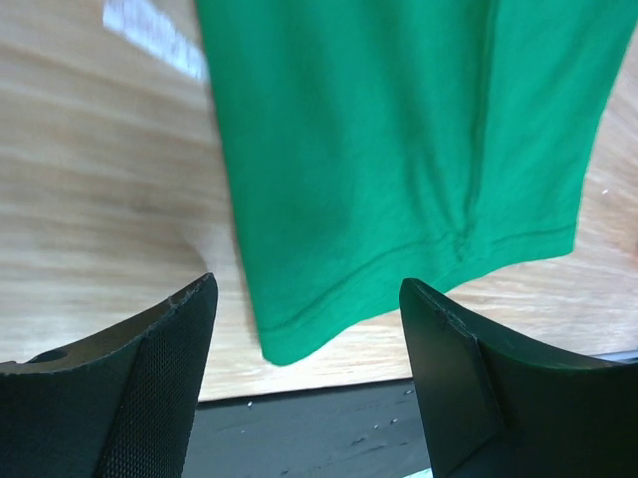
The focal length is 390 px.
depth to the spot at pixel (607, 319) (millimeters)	401
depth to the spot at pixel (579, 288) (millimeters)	331
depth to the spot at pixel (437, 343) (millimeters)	110
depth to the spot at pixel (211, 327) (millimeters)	146
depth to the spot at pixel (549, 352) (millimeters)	80
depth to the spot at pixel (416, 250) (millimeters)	205
